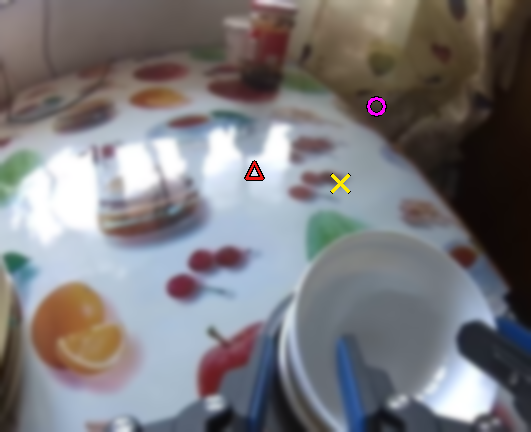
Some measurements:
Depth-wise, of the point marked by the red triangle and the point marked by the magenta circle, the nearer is the point marked by the red triangle.
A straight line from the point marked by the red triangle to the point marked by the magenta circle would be 379 mm long.
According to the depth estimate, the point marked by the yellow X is 305 mm from the camera.
